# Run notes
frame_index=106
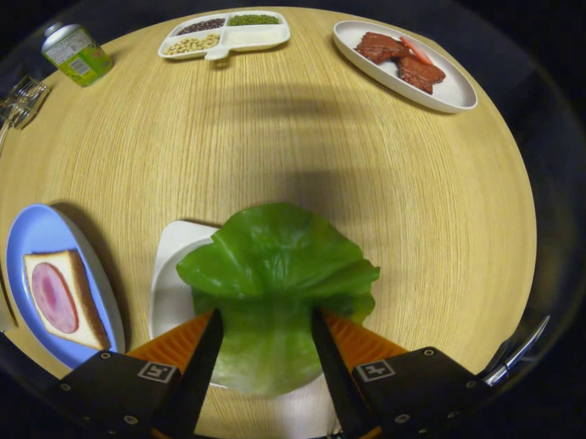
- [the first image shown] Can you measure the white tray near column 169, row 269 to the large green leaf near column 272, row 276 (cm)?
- My estimate is 7.2 cm.
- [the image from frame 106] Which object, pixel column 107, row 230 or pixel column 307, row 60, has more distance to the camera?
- I'd go with pixel column 307, row 60.
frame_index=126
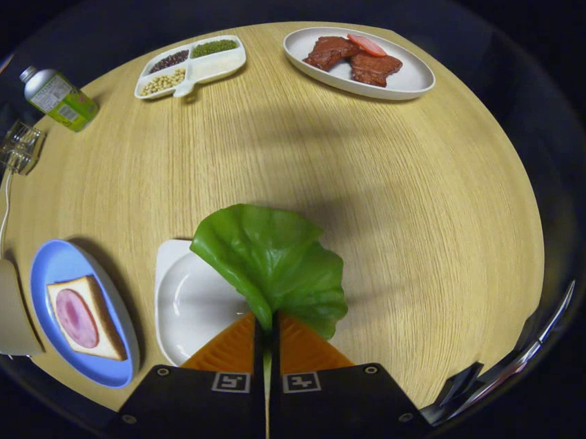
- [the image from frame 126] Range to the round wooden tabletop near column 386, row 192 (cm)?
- 17.5 cm, roughly.
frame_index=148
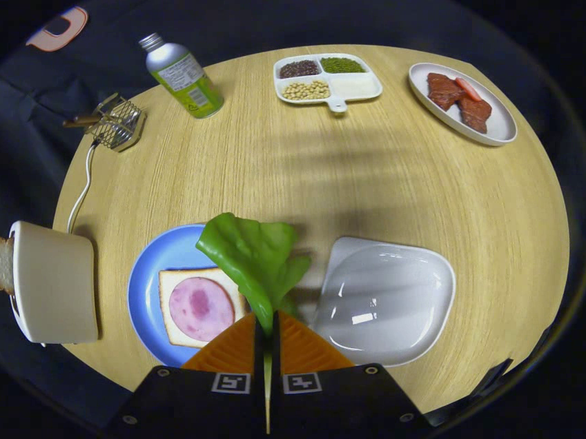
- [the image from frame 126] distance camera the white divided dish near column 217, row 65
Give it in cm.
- Maybe 20.9 cm.
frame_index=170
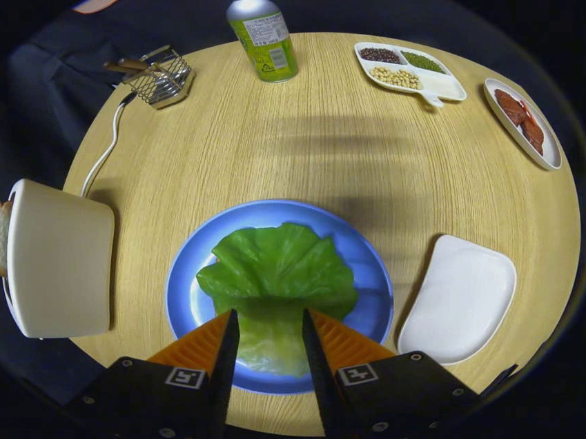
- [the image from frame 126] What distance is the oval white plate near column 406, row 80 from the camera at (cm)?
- Roughly 20.0 cm.
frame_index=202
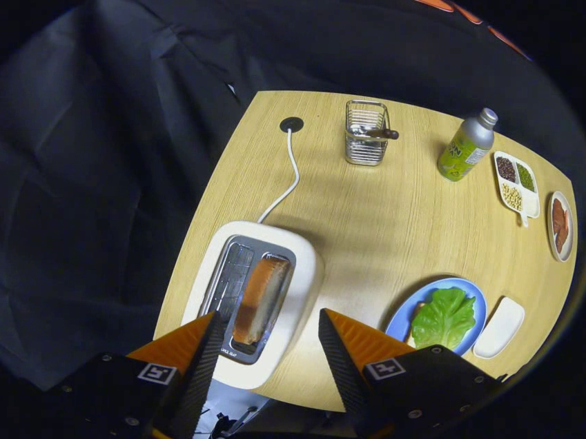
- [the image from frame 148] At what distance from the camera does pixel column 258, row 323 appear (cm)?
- 12.1 cm from the camera.
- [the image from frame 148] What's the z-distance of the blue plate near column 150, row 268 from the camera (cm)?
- It's roughly 22.4 cm from the lens.
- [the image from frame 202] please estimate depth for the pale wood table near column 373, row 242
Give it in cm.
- Its depth is about 36.0 cm.
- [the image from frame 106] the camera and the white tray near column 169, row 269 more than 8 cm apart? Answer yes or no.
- yes
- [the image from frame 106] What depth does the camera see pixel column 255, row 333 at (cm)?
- Close to 13.0 cm.
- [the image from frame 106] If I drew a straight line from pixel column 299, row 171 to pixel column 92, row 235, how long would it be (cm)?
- Somewhere around 19.0 cm.
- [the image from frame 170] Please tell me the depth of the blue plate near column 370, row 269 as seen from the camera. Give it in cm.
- 16.7 cm, roughly.
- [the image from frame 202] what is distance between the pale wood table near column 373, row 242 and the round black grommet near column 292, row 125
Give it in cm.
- The distance is about 34.3 cm.
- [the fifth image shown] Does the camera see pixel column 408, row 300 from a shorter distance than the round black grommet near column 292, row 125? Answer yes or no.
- yes
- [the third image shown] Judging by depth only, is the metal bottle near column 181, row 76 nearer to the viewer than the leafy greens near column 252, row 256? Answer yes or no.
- no
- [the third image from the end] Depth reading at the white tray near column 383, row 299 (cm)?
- It's about 18.7 cm away.
